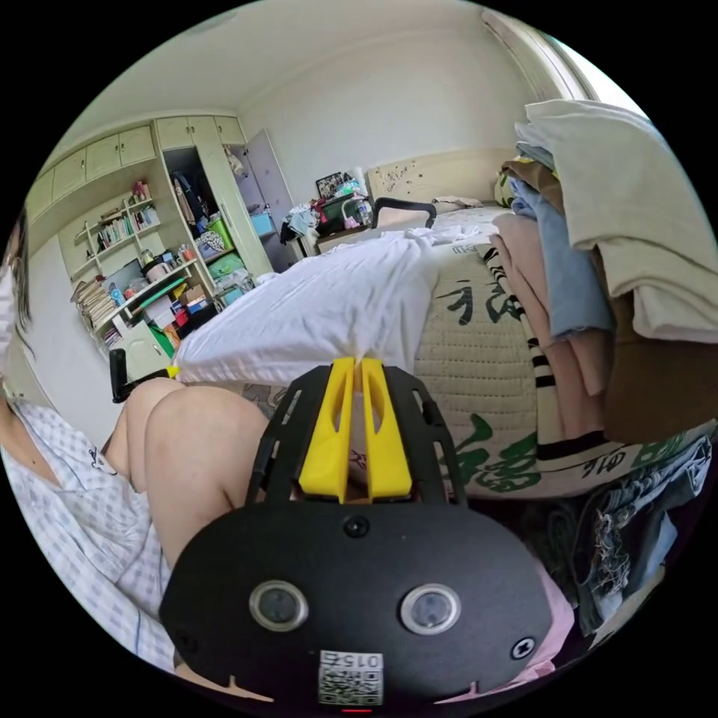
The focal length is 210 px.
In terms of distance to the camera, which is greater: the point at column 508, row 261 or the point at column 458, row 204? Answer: point at column 458, row 204
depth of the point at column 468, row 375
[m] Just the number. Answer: 0.173
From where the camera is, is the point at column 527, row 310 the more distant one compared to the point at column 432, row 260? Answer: no
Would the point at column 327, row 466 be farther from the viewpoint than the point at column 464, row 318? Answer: no
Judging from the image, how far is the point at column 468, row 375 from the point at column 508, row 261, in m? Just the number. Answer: 0.185
